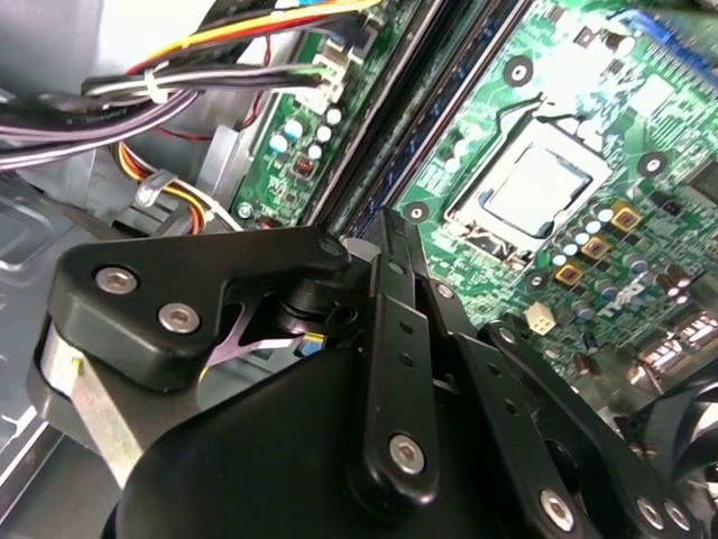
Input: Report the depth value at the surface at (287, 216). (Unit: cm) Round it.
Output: 22 cm
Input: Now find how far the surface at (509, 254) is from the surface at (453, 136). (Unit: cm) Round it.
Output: 7 cm
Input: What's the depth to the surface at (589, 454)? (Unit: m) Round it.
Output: 0.09 m
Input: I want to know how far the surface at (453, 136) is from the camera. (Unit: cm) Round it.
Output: 20 cm
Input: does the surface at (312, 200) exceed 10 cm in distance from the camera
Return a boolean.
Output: true
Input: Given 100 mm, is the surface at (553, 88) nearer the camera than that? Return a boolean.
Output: false
